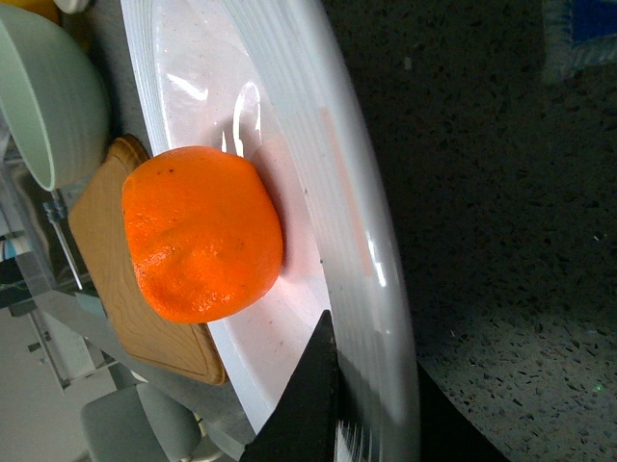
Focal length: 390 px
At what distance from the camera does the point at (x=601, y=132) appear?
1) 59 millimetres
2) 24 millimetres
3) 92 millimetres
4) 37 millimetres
3)
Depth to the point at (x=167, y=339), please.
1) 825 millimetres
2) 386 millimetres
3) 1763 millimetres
2)
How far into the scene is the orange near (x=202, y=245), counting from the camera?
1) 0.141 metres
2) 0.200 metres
1)
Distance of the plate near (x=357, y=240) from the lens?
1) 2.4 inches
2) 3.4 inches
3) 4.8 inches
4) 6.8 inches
1)
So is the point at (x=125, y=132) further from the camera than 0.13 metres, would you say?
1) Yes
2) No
1)
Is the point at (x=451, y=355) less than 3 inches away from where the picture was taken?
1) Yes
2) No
2)
